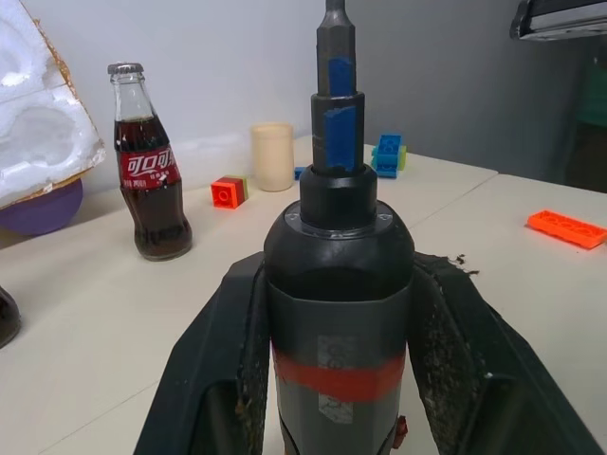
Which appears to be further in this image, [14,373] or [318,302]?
[14,373]

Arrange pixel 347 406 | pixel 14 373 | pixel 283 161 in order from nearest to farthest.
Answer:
pixel 347 406
pixel 14 373
pixel 283 161

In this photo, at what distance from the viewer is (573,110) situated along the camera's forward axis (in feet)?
2.703

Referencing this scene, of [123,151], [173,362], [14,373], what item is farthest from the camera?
[123,151]

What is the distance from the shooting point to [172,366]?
63 mm

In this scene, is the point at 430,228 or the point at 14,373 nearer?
the point at 14,373

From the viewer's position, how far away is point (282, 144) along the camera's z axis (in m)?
0.526

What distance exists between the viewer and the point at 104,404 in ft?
0.734

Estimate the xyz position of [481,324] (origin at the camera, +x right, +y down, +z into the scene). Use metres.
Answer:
(0.031, 0.017, 0.064)

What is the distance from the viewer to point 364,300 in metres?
0.074

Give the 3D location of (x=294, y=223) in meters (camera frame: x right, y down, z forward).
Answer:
(-0.002, -0.001, 0.081)

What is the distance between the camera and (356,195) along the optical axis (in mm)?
75

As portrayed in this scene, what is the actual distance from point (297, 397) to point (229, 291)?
0.033 m

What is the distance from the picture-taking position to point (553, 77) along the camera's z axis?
0.809 meters

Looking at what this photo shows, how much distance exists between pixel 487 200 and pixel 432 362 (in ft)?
1.494

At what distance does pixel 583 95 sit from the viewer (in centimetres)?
82.3

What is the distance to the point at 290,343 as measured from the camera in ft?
0.271

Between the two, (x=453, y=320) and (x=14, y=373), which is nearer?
(x=453, y=320)

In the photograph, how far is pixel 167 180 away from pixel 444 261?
0.323 meters

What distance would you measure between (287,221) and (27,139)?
0.437 metres

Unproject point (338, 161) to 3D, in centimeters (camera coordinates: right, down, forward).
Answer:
(0.7, -1.3, 7.4)

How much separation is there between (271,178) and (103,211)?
0.763 ft

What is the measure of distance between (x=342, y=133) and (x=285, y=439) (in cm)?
8.4
